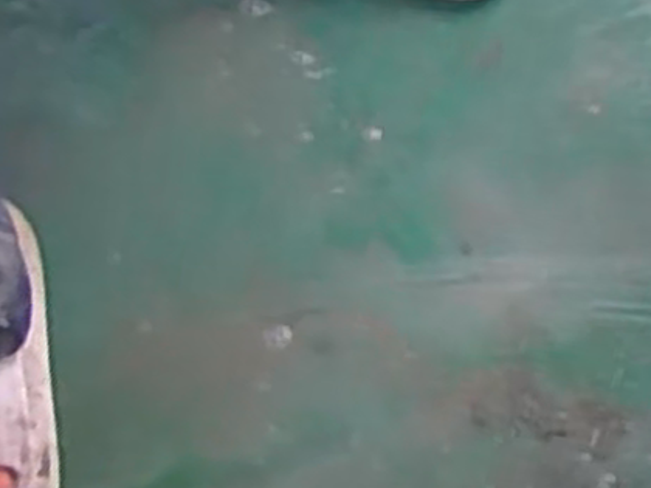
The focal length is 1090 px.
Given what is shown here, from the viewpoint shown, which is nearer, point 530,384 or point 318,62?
point 530,384

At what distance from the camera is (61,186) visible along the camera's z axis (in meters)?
0.810

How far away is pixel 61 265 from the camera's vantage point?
77.8cm

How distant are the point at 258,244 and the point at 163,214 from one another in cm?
7.1

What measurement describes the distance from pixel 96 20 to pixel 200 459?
1.174ft

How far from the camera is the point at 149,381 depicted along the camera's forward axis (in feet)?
2.466

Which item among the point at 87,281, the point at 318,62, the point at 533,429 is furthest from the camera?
the point at 318,62

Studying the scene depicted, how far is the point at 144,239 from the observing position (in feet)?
2.636

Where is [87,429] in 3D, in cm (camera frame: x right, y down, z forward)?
(-15.0, 12.0, 73.1)

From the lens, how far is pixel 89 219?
801 mm

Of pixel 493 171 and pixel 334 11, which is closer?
pixel 493 171

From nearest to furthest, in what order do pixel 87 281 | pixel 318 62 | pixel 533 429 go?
pixel 533 429 → pixel 87 281 → pixel 318 62

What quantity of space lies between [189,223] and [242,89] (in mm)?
123

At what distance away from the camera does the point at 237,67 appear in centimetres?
88.2

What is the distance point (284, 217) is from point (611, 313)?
244 mm

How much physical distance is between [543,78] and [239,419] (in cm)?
35.3

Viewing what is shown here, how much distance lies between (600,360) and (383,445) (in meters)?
0.160

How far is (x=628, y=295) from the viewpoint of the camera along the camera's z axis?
749 millimetres

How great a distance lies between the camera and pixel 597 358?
0.728m

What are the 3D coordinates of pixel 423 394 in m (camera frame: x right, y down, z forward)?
(0.066, 0.100, 0.726)

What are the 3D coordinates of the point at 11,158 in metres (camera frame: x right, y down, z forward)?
(-0.213, -0.057, 0.808)

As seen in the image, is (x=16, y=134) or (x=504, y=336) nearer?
(x=504, y=336)

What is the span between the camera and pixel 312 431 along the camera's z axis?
71.6 cm
